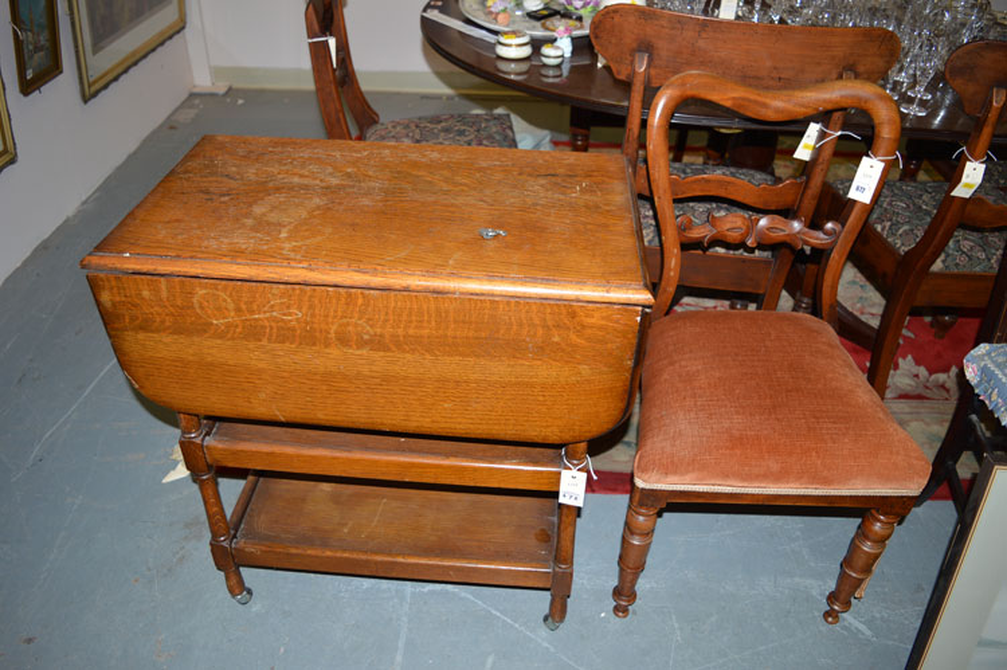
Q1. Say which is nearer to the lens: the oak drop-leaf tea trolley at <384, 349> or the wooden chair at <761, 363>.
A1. The oak drop-leaf tea trolley

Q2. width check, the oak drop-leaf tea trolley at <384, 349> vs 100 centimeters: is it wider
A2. No

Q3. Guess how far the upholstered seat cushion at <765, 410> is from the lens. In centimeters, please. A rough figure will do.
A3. Approximately 154 centimeters

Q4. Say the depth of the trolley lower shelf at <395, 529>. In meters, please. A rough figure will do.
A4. Approximately 1.72 meters

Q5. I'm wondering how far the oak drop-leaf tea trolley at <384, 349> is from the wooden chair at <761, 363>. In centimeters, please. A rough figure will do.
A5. Approximately 58 centimeters

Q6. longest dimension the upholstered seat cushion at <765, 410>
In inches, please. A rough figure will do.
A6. Approximately 17 inches

